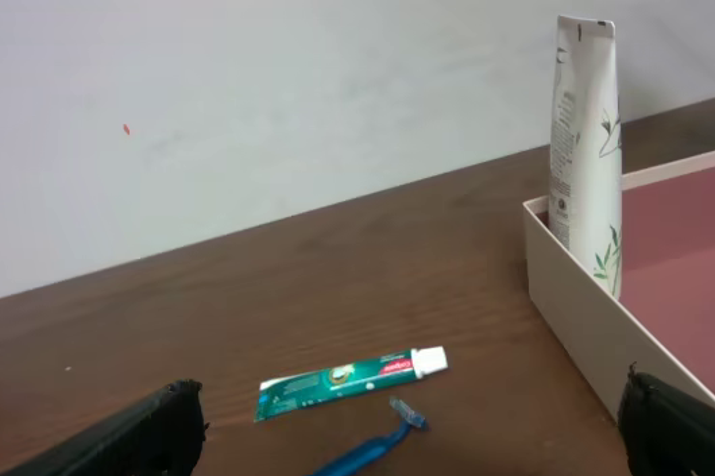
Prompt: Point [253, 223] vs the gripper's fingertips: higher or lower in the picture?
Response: higher

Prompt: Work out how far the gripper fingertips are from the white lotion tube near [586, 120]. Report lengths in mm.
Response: 199

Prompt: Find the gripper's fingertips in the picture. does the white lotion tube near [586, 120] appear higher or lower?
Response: higher

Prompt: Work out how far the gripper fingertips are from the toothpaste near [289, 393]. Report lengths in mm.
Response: 254

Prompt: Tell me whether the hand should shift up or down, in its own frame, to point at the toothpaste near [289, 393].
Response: down

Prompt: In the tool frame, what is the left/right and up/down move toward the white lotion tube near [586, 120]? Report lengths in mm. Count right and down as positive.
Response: (99, -28)

